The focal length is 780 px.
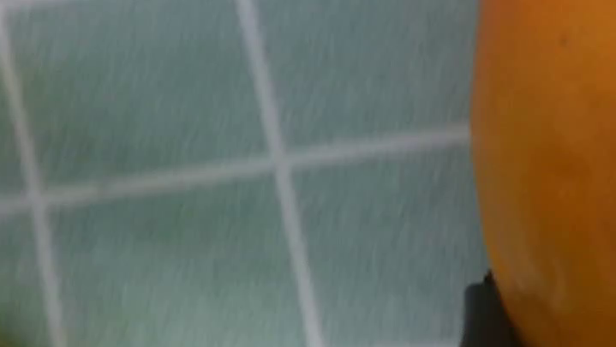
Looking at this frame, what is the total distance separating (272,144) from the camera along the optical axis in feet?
0.506

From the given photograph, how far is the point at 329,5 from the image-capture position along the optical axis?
0.149 m

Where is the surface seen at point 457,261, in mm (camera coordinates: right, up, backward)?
(28, -17, -147)

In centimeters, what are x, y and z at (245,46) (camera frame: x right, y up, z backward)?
(-1.2, 2.5, -15.4)

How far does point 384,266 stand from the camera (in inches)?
5.93

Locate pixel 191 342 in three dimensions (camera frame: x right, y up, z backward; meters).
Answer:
(-0.023, -0.034, -0.161)

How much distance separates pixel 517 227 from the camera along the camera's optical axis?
0.091 m

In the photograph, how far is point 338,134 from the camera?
151 millimetres

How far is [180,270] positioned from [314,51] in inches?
2.03

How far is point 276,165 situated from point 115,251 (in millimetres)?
38

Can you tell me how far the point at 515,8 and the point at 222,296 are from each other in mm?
91

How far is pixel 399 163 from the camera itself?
14.8cm

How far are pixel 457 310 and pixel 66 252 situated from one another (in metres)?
0.081

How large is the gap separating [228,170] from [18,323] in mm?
56

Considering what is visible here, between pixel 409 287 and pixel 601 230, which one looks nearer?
pixel 601 230

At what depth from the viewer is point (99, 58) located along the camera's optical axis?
161mm

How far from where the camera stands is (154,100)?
159mm

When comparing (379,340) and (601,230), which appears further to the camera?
(379,340)

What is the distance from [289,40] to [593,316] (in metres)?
0.089

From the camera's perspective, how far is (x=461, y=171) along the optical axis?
145mm
